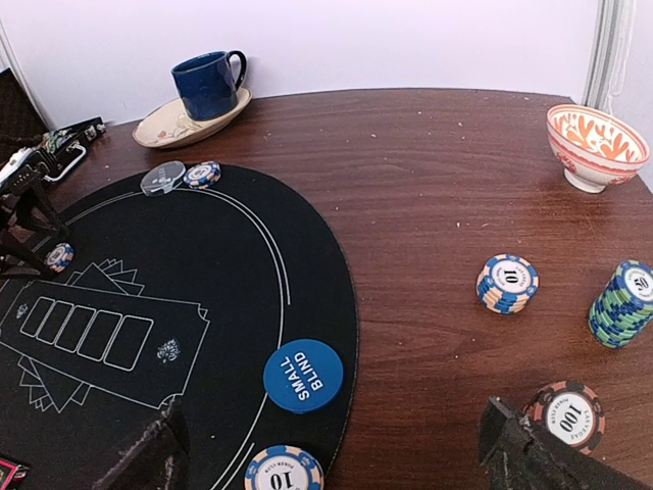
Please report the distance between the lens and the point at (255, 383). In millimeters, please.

Looks like 199 mm.

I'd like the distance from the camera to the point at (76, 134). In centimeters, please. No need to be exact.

The point at (76, 134) sits about 52 cm away.

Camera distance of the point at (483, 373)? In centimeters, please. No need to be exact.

Depth: 19 cm.

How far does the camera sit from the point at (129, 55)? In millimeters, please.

Maybe 504 mm.

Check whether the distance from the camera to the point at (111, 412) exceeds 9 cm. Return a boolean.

true

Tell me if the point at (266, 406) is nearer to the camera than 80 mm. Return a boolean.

false

